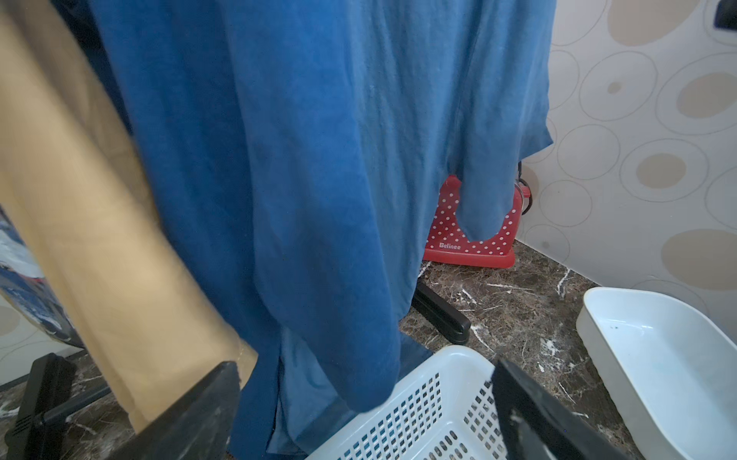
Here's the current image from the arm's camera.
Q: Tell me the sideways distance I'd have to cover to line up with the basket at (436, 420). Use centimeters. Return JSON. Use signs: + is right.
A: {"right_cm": 9.2}
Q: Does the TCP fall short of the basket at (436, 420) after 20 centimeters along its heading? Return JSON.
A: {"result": false}
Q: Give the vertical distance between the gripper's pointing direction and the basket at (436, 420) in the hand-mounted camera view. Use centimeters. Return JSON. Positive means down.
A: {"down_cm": 27.4}
